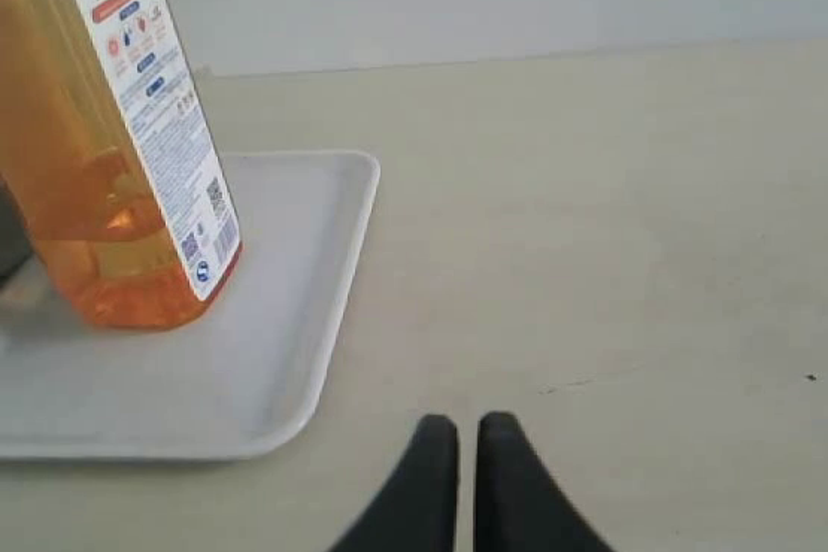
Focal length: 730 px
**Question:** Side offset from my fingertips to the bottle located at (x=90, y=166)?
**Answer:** Left 17 centimeters.

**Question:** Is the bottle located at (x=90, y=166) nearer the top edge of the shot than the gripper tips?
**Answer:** Yes.

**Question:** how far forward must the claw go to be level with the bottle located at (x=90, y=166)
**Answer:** ~23 centimeters.

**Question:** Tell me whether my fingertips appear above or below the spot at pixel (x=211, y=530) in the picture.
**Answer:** Above.

